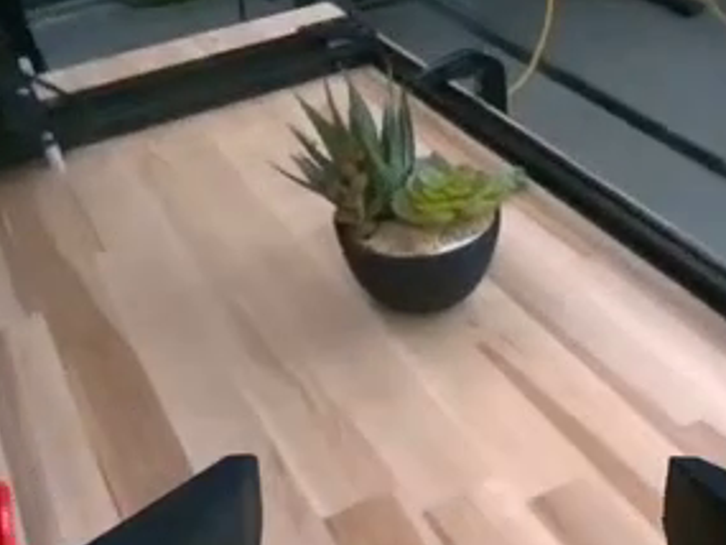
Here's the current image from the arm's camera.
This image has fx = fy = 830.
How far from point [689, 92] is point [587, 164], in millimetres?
about 574 millimetres
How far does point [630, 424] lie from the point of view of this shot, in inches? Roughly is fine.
about 17 inches
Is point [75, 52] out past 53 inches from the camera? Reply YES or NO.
YES
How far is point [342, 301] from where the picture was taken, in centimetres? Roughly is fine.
about 54 centimetres
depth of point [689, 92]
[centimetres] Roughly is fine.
about 265 centimetres
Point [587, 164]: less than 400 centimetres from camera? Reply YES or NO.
YES
